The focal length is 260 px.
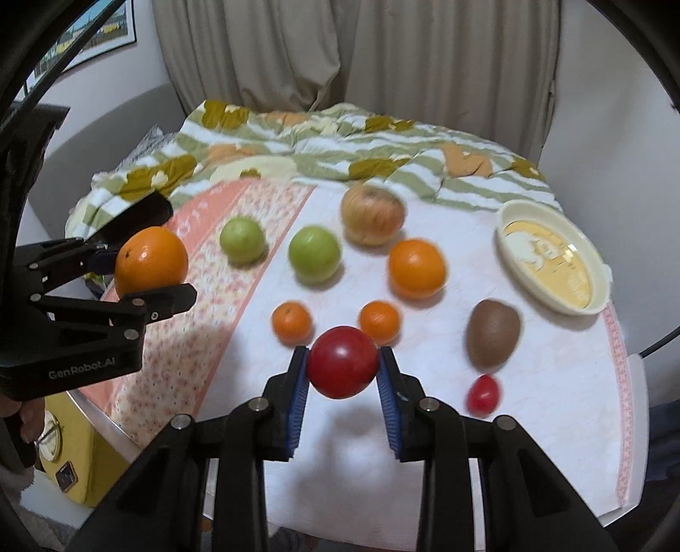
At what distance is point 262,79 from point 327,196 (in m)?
1.222

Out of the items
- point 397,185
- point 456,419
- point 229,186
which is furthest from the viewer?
point 397,185

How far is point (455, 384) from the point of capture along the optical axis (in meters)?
0.197

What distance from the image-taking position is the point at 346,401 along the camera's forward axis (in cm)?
19.5

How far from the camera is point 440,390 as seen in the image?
0.195 metres

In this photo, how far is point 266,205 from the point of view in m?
0.351

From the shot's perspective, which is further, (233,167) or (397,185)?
(233,167)

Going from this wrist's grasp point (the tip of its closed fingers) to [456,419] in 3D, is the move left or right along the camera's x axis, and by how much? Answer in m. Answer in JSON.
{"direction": "right", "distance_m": 0.033}

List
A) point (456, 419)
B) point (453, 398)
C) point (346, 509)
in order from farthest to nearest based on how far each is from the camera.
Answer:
point (453, 398) → point (346, 509) → point (456, 419)

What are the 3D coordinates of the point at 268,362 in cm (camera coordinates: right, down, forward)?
(-6.3, 6.3, 21.6)

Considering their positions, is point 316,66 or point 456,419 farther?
point 316,66

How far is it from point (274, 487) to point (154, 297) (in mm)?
159

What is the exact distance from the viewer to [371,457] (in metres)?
0.167

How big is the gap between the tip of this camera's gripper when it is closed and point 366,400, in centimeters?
8.5

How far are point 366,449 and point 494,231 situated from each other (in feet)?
1.032

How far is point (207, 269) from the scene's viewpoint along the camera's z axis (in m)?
0.283

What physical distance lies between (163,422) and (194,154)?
3.270 ft

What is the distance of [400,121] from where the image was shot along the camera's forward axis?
1055 millimetres

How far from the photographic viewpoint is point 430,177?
67.5cm

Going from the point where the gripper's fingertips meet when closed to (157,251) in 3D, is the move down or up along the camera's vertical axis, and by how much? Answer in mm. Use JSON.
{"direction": "up", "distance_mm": 60}

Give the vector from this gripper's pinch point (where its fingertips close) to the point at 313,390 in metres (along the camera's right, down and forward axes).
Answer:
(-0.024, 0.045, 0.071)

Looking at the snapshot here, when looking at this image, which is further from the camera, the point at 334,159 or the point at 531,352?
the point at 334,159

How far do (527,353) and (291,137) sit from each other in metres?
0.986

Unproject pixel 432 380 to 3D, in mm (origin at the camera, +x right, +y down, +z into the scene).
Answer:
(77, 76, 202)

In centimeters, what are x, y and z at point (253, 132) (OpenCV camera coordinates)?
(-34.6, -62.3, 85.5)

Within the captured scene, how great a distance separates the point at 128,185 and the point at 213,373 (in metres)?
0.939

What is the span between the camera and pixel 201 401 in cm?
19.2
